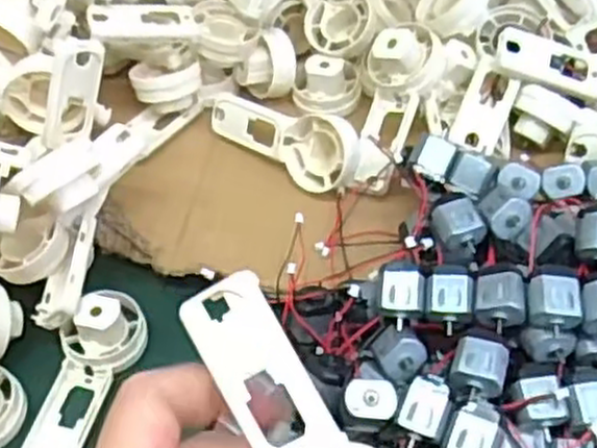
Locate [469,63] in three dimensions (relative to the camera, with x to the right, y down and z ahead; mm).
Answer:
(91, -86, 429)

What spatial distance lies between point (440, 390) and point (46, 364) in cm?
18.8

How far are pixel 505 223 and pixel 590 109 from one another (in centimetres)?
11.4

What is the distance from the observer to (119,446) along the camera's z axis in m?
0.219

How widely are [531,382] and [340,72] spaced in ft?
0.713

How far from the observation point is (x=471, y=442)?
28.6cm

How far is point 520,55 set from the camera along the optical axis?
16.39 inches

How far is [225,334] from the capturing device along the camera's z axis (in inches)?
8.83

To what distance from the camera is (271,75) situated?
453mm

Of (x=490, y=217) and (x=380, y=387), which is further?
(x=490, y=217)

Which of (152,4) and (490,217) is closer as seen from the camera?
(490,217)

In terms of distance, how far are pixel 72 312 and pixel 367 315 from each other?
0.135 m

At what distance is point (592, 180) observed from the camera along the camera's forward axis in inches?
14.62

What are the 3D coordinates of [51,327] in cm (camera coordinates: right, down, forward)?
(-11.6, 4.9, 37.3)

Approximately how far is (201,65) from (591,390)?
0.272 meters

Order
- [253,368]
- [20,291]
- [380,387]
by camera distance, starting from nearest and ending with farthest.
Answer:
[253,368] → [380,387] → [20,291]

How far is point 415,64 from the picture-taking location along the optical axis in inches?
16.33

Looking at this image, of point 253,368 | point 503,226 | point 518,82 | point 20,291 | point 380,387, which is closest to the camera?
point 253,368

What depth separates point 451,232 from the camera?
0.344 metres

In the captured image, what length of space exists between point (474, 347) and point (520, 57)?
178 mm

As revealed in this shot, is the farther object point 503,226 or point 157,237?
point 157,237

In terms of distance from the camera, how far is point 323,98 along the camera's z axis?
45.9 centimetres

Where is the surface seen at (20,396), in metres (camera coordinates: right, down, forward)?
(-0.126, 0.078, 0.359)
